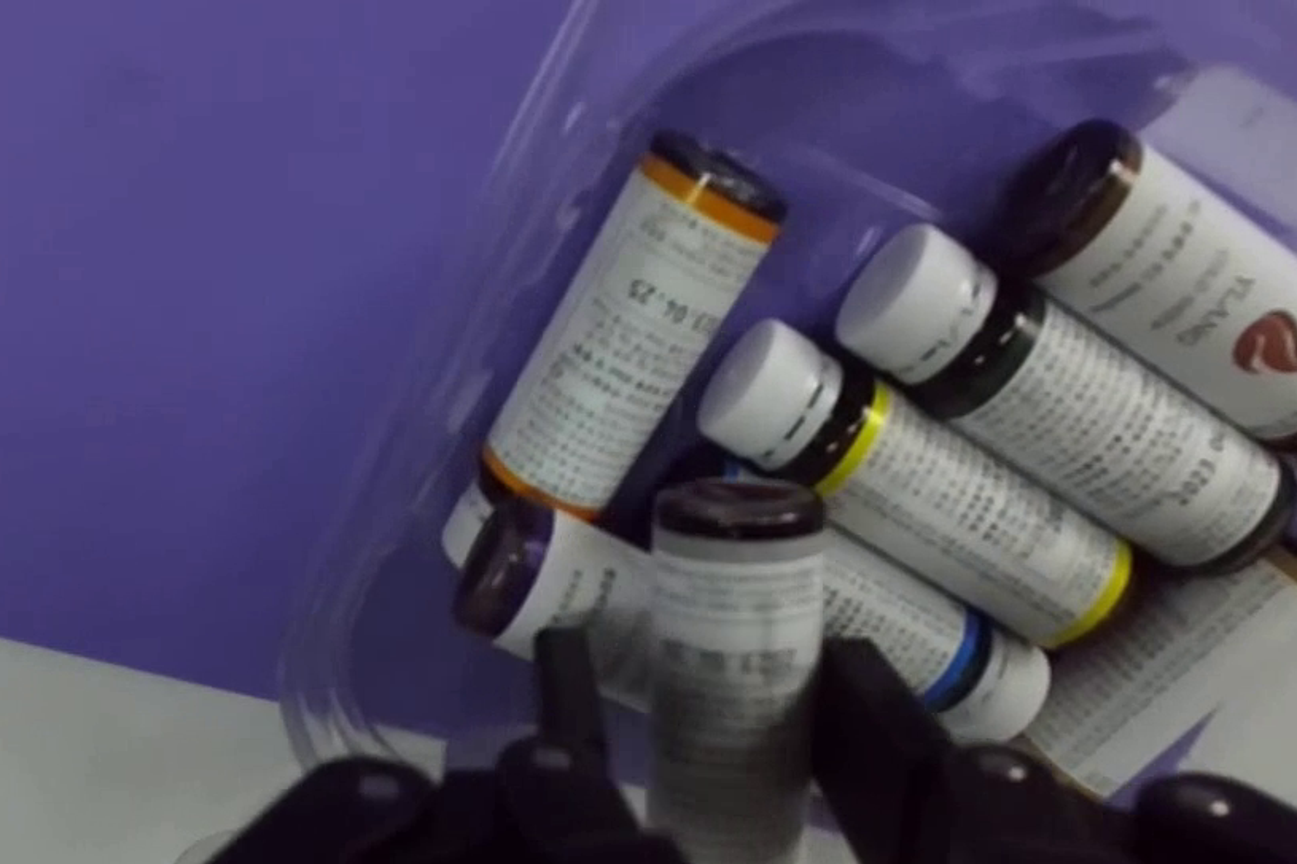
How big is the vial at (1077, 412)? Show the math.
Real size ≈ 8.4 cm
Edge pixels: (861, 274), (1275, 539)
Size in the image = √((1275 − 861)² + (539 − 274)²) = 492 px
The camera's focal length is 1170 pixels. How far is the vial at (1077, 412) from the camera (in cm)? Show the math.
Distance from the camera = focal length × real size / size in the image = 1170 × 8.4 / 492 = 20.0 cm
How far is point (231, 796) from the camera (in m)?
0.27
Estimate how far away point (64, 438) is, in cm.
22.2
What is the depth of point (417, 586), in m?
0.24
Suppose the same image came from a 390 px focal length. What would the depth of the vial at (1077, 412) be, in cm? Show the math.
Distance from the camera = focal length × real size / size in the image = 390 × 8.4 / 492 = 6.7 cm
